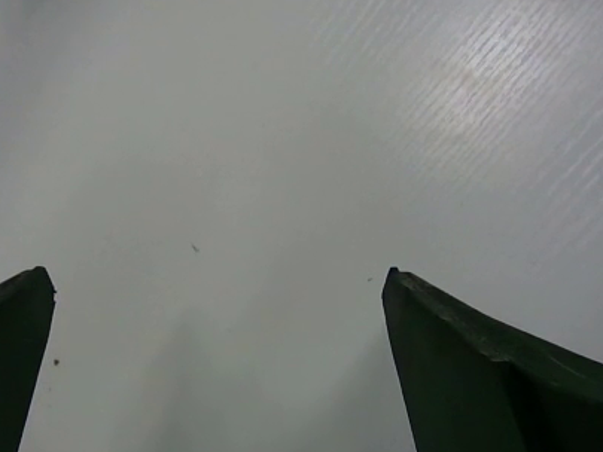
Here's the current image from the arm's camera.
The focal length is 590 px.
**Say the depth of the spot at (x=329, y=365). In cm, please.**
23.2 centimetres.

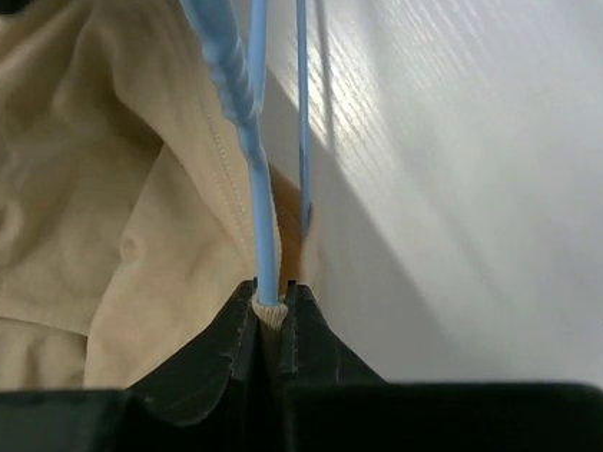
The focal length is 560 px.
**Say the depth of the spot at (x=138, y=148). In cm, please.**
25.6 centimetres.

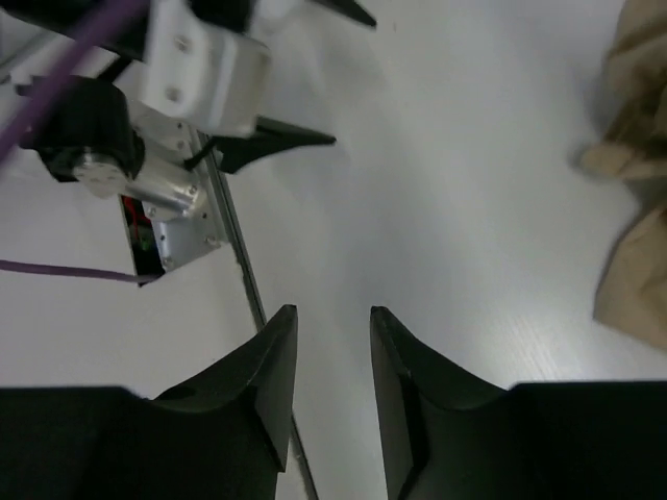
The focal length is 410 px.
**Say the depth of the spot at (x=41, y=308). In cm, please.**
52.3 centimetres.

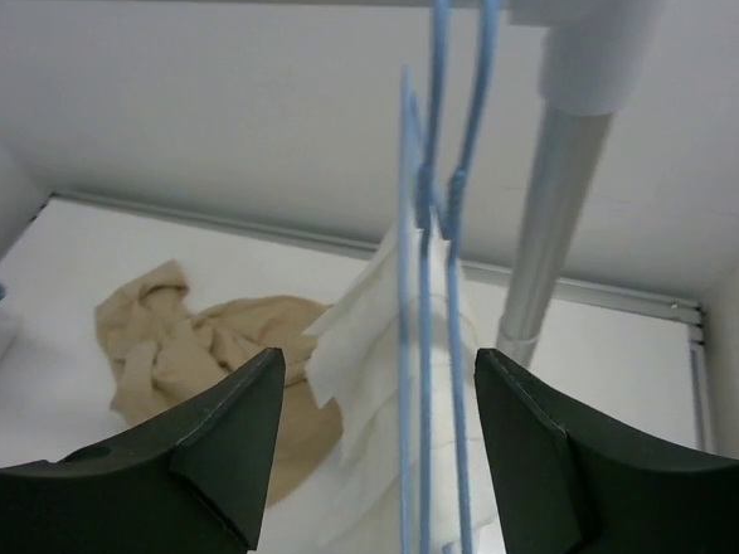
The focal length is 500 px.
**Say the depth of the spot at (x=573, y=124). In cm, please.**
13.6 centimetres.

